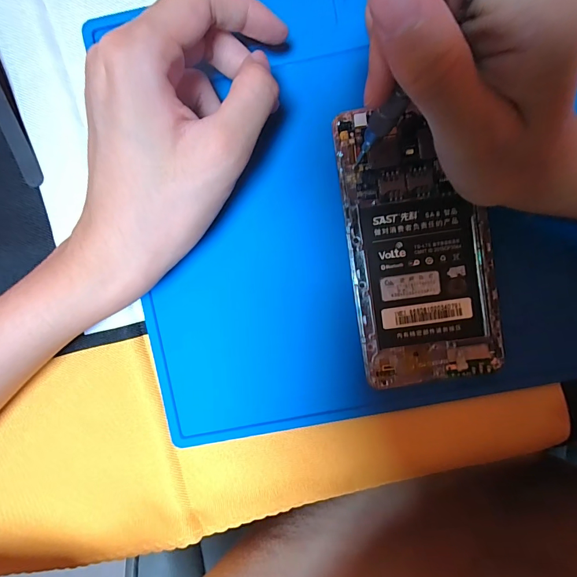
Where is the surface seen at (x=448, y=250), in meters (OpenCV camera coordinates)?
(0.082, -0.019, 0.182)

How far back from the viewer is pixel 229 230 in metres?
0.190

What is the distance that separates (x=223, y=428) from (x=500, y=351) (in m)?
0.153

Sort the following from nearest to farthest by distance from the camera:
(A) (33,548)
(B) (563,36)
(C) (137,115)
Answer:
(B) (563,36) < (C) (137,115) < (A) (33,548)

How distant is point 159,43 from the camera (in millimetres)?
123

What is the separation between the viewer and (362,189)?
0.179 meters

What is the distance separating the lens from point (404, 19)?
93mm

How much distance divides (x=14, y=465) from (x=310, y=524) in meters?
0.184

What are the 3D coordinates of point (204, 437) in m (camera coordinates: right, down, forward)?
(-0.047, 0.083, 0.199)

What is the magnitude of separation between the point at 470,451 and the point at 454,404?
29 mm

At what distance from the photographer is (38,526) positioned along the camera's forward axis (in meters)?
0.206

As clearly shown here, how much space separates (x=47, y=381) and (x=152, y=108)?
0.525ft

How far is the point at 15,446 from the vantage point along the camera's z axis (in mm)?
202

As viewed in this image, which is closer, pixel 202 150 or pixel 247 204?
pixel 202 150

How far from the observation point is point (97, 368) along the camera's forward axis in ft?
0.646

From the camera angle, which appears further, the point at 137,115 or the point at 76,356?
the point at 76,356

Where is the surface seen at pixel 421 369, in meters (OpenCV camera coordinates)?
(0.069, 0.042, 0.186)

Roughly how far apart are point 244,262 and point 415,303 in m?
0.093

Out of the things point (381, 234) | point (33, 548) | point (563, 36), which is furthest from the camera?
point (33, 548)

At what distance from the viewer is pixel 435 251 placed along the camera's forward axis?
18.2cm

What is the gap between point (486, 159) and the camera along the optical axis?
0.122 metres

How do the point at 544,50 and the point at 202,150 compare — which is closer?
the point at 544,50

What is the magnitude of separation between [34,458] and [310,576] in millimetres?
179
